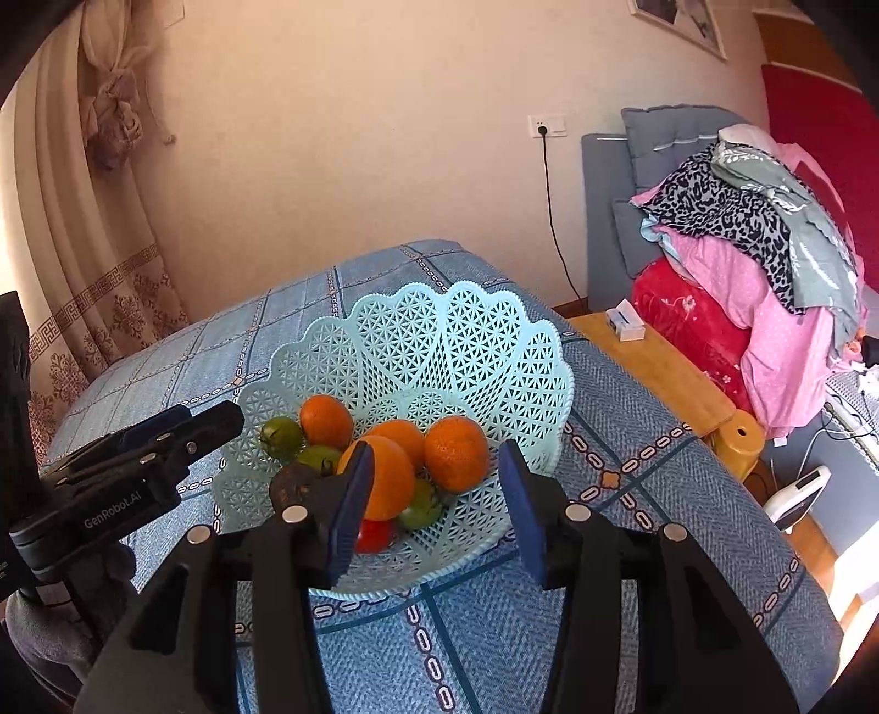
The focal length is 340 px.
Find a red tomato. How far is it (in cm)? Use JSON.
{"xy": [377, 534], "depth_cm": 14.1}
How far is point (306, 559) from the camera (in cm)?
6.3
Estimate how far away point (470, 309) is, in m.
0.236
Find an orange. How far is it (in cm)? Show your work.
Pixel: (456, 445)
Endpoints: (424, 454), (489, 454)
Apparent size = 489 - 424 = 65 px
Real size: about 3.3 cm
Distance from the camera = focal length * real size / apparent size = 340 * 3.3 / 65 = 17.3 cm
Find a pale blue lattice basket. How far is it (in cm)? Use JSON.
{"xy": [419, 355], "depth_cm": 25.8}
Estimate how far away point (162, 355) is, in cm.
43.2
